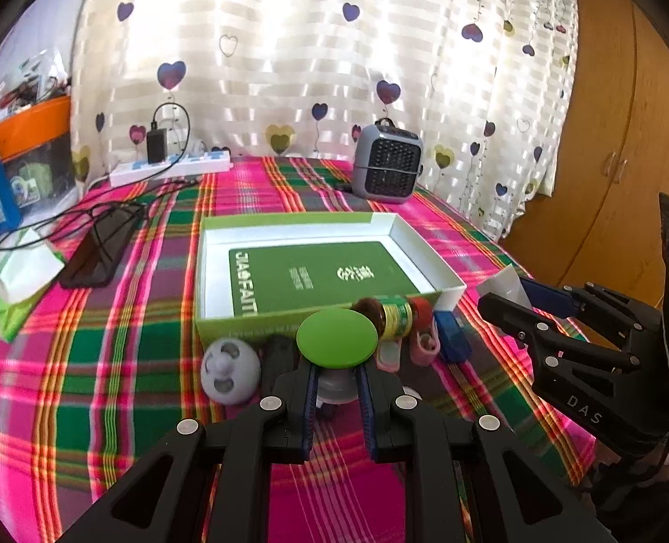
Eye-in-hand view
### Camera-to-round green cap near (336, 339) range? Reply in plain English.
The distance between the lens and the round green cap near (336, 339) is 10.7 cm.

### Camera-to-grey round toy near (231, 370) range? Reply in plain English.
The distance between the lens and the grey round toy near (231, 370) is 15.4 cm.

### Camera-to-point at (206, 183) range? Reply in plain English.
The distance between the lens and the point at (206, 183) is 41.6 cm.

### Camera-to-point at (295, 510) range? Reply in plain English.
The distance between the lens and the point at (295, 510) is 10.7 cm.

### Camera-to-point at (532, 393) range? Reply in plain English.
The distance between the lens and the point at (532, 393) is 19.0 cm.

